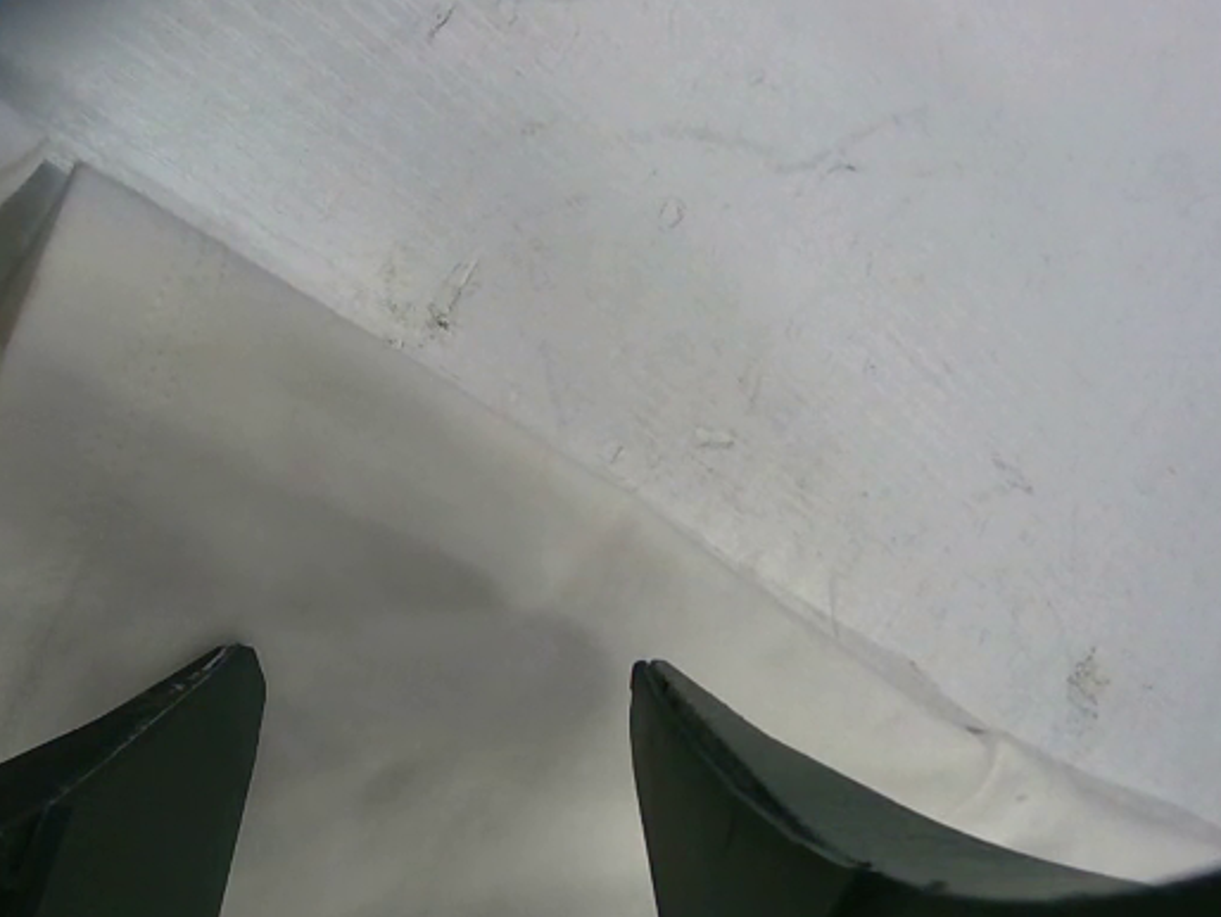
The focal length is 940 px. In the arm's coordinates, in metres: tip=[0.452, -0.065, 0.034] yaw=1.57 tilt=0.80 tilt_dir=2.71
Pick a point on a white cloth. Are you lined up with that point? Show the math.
White cloth: at (205, 464)
Going straight down, the gripper lands at: (409, 651)
Error right in the image: about -0.033 m
Error up in the image: about 0.034 m
Image right, in the arm's axes = (cos(yaw), sin(yaw)) = (cos(1.57), sin(1.57)) = (0.001, 1.000)
Image up, in the arm's axes = (-sin(yaw), cos(yaw)) = (-1.000, 0.001)
Move = error right * image right + error up * image up = -0.033 * (0.001, 1.000) + 0.034 * (-1.000, 0.001) = (-0.034, -0.033) m
Target = tip + move = (0.452, -0.065) + (-0.034, -0.033) = (0.418, -0.098) m
Distance to move = sqrt((-0.034)^2 + (-0.033)^2) = 0.047 m
Lined up (within 0.02 m)? 0.047 >= 0.02, so no
